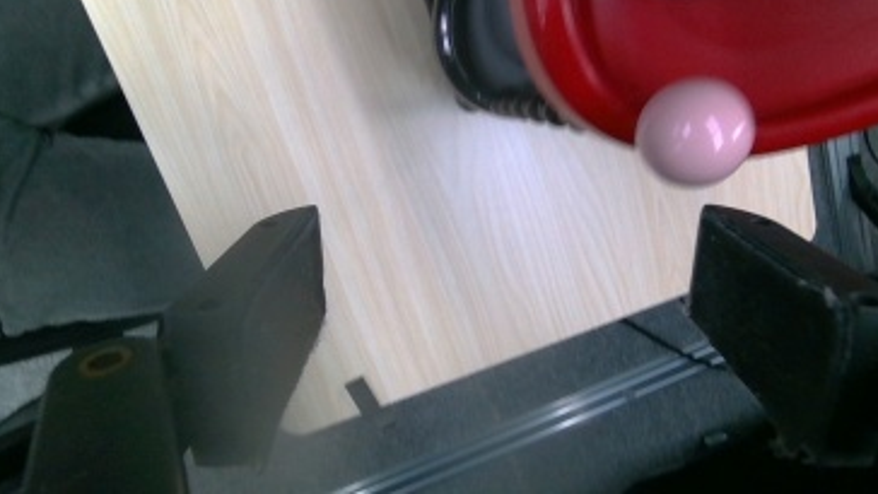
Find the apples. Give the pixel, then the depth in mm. No apples in view.
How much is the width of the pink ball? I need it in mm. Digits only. 30
